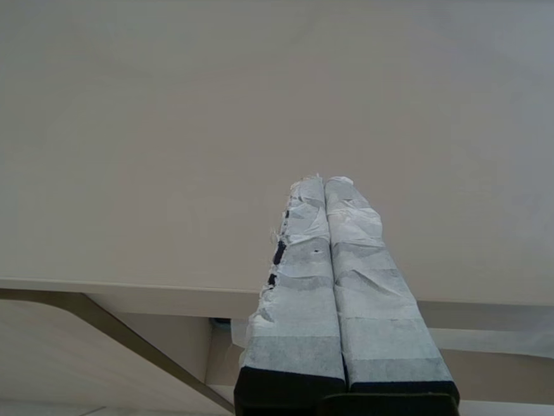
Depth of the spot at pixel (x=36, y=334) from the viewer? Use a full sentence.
The spot at pixel (x=36, y=334) is at a depth of 28.2 centimetres.
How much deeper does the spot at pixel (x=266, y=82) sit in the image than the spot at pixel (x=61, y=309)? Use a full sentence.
From the viewpoint, the spot at pixel (x=266, y=82) is farther than the spot at pixel (x=61, y=309) by approximately 7.1 centimetres.
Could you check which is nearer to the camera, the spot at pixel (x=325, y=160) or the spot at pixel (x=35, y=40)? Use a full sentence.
Between the spot at pixel (x=325, y=160) and the spot at pixel (x=35, y=40), the one that comes first in depth is the spot at pixel (x=325, y=160).
